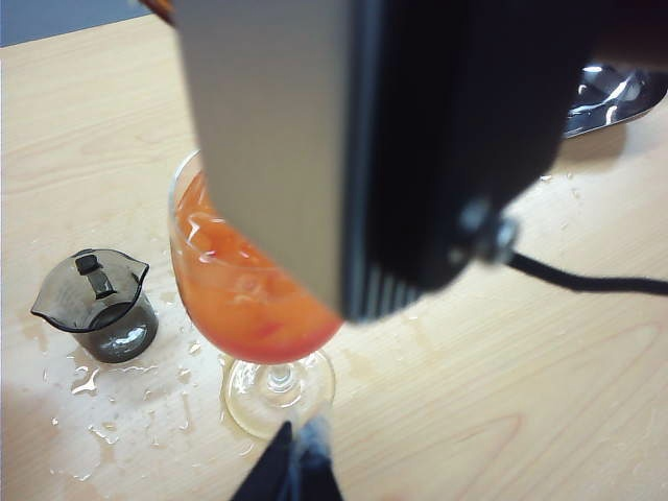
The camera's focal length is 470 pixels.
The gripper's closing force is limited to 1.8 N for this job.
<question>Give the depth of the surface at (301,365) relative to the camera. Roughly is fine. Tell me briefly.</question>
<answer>The surface at (301,365) is at a depth of 33cm.</answer>
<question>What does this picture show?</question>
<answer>A stemmed glass of orange-red drink and a small smoky-grey cup with pouring lips stand on a wet, light wood table, with a blurry silver and black device blocking part of the view.</answer>
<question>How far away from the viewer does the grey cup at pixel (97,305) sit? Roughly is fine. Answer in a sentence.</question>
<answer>From where the picture was taken, the grey cup at pixel (97,305) is about 34cm away.</answer>
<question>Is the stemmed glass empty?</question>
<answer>No, the stemmed glass has an orange-red drink in it.</answer>
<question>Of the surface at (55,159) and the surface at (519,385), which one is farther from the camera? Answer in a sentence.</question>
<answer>Between the surface at (519,385) and the surface at (55,159), the one lying at greater depth is the surface at (55,159).</answer>
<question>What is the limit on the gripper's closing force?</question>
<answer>The closing force is limited to 1.8 N.</answer>
